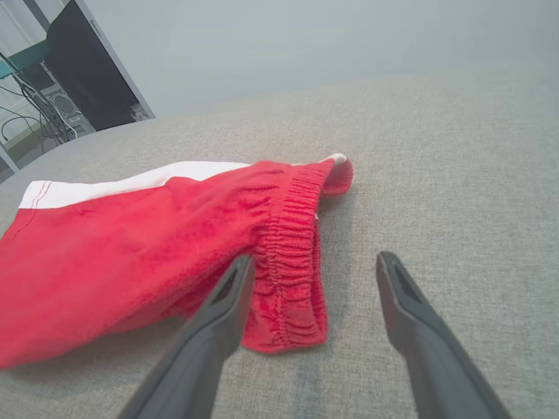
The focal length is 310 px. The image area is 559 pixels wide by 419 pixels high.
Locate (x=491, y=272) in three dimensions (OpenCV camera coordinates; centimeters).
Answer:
(9.5, 2.8, 12.7)

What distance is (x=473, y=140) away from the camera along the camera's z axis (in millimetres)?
194

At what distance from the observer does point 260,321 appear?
0.127m

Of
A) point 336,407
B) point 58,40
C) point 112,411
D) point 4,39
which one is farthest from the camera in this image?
point 4,39

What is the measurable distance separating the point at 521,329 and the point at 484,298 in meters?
0.017

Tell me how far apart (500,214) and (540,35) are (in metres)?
0.547

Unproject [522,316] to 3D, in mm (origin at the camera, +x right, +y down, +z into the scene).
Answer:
(97, 43, 111)

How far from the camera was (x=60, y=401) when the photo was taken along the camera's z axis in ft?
0.570

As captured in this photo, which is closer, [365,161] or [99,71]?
[365,161]

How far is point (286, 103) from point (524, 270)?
0.284m

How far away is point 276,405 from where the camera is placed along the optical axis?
0.127 metres

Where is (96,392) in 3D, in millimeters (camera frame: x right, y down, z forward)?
(-97, 97, 167)

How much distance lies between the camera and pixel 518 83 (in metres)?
0.234

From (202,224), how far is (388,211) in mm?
104

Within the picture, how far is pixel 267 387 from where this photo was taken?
0.436 feet

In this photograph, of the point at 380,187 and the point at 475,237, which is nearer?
the point at 475,237

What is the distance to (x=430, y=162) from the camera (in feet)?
0.631

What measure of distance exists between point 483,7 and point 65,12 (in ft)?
3.869

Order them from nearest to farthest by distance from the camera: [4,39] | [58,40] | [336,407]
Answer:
[336,407] < [58,40] < [4,39]

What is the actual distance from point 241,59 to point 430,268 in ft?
2.179

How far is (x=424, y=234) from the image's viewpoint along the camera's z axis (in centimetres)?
15.4

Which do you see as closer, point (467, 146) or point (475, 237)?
point (475, 237)

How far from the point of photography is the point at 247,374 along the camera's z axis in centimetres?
14.0
